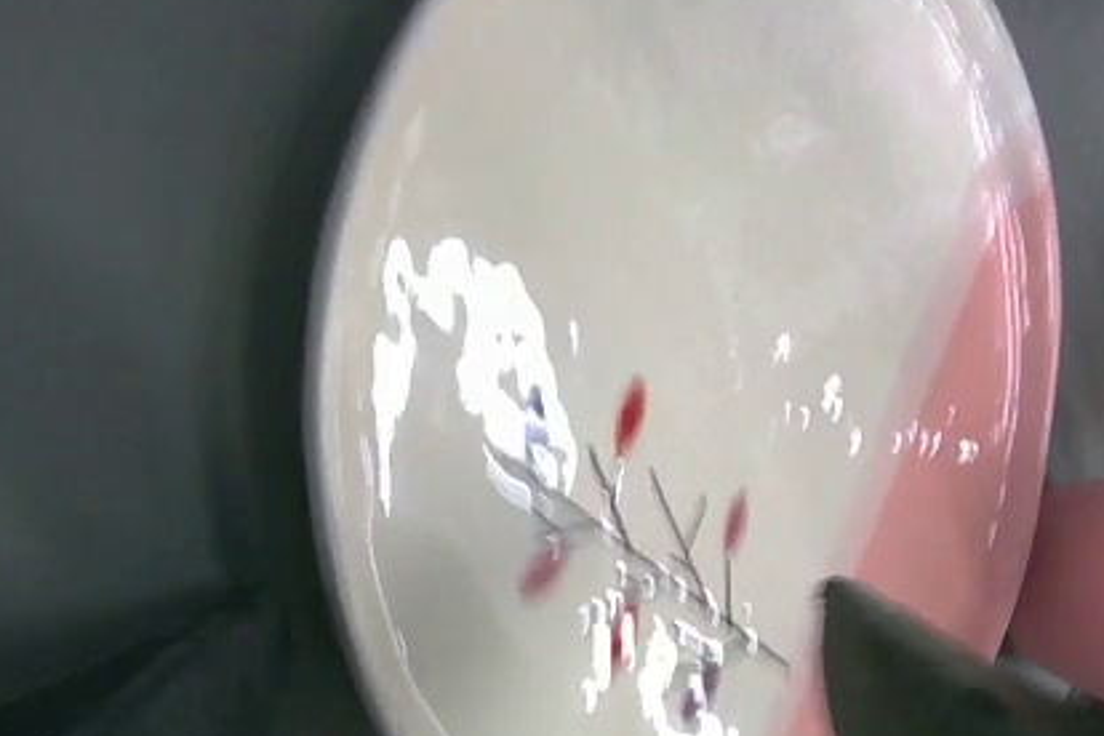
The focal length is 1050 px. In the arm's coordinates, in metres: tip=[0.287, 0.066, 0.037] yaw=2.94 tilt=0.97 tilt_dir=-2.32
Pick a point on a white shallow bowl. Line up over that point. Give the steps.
White shallow bowl: pixel (694, 236)
Going straight down, the gripper lands at: (469, 588)
Error right in the picture: about 0.050 m
Error up in the picture: about 0.059 m
Picture right, in the arm's axes = (cos(yaw), sin(yaw)) = (cos(2.94), sin(2.94)) = (-0.980, 0.200)
Picture up, in the arm's axes = (-sin(yaw), cos(yaw)) = (-0.200, -0.980)
Move = error right * picture right + error up * picture up = 0.050 * (-0.980, 0.200) + 0.059 * (-0.200, -0.980) = (-0.061, -0.048) m
New position = tip + move = (0.287, 0.066) + (-0.061, -0.048) = (0.226, 0.018) m
Length of the move = sqrt((-0.061)^2 + (-0.048)^2) = 0.078 m
Lined up before moving (within 0.02 m)? 0.078 >= 0.02, so no
